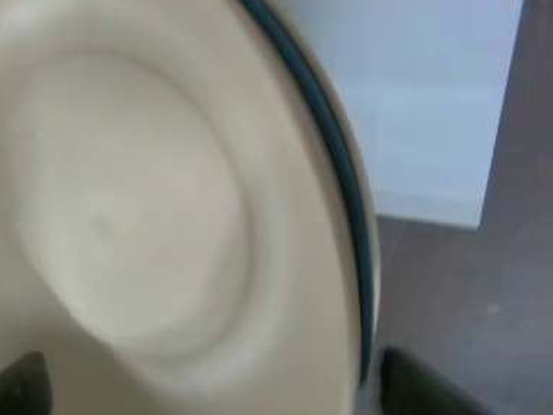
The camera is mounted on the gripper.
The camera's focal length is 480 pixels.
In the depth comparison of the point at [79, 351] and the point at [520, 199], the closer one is the point at [520, 199].
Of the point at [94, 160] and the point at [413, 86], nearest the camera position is the point at [413, 86].
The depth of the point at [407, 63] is 6.0 inches.
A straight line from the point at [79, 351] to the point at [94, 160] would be 3.3 inches long.
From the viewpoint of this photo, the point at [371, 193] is 6.6 inches away.
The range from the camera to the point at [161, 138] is 6.6 inches.
